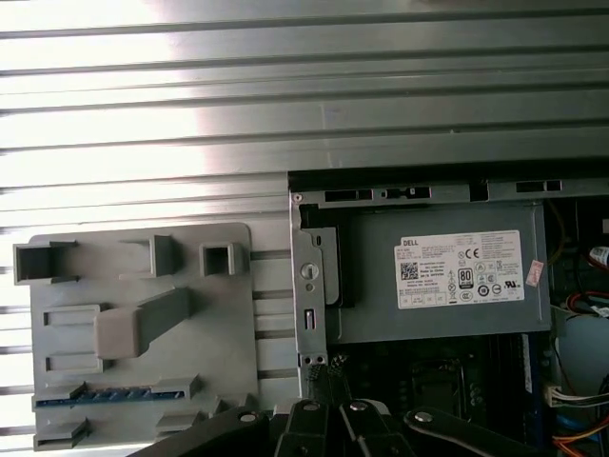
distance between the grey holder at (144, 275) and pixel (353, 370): 8.4 inches
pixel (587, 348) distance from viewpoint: 14.7 inches
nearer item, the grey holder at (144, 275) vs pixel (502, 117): The grey holder at (144, 275)
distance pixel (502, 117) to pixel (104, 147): 16.2 inches
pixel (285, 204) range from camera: 15.0 inches
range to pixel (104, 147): 15.0 inches
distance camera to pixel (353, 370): 14.2 inches
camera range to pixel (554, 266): 14.2 inches
